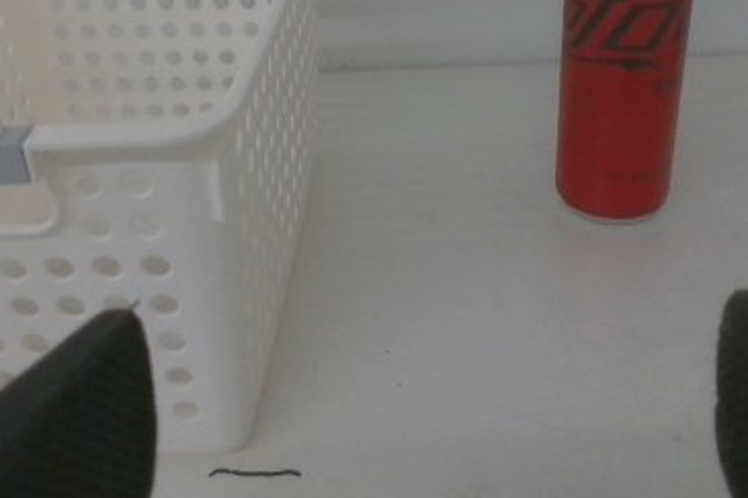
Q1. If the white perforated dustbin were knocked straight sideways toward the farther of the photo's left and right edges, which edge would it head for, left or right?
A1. right

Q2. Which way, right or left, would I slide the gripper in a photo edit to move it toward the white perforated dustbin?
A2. left

